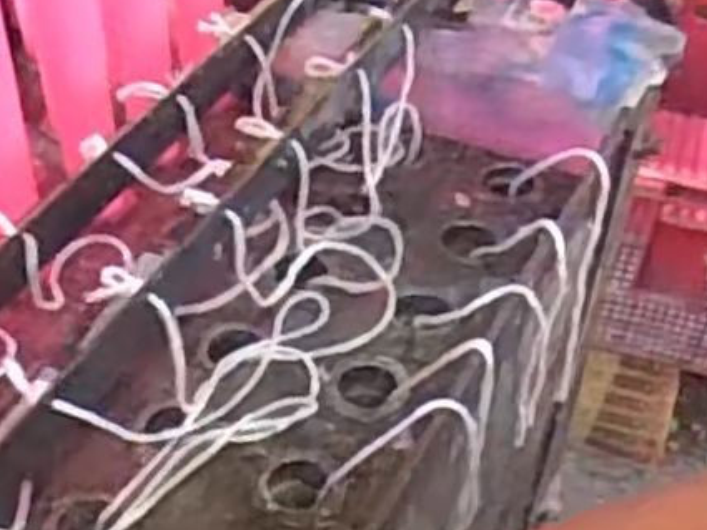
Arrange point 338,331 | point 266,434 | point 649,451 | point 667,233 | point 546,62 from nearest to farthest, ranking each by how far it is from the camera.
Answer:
point 266,434
point 338,331
point 546,62
point 667,233
point 649,451

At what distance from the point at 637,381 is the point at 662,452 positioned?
0.558 feet

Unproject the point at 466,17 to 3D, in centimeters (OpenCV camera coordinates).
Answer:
(5.1, -11.3, 56.6)

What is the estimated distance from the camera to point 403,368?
1.507ft

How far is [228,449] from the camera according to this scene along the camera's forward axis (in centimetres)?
42.0

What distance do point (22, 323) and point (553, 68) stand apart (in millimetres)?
248

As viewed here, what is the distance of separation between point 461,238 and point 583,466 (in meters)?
1.385

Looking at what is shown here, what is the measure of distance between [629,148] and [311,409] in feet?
0.613

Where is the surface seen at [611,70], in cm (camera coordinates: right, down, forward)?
(10.8, -8.2, 52.8)

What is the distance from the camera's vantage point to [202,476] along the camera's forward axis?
1.340ft

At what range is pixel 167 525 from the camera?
1.285 ft

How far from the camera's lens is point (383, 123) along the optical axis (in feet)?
1.829

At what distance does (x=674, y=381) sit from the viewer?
68.17 inches

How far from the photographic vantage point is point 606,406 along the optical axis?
1.774 meters

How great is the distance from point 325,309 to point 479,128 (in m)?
0.137

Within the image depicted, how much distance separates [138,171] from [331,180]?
11.9 centimetres

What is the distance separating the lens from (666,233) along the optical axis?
1.496 m

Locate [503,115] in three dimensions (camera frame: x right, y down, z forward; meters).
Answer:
(0.067, -0.067, 0.554)

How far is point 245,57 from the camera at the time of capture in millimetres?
516

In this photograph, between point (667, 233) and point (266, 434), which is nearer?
point (266, 434)

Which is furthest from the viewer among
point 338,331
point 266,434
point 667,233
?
point 667,233

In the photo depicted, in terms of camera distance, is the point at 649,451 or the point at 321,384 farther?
the point at 649,451

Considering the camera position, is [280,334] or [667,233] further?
[667,233]
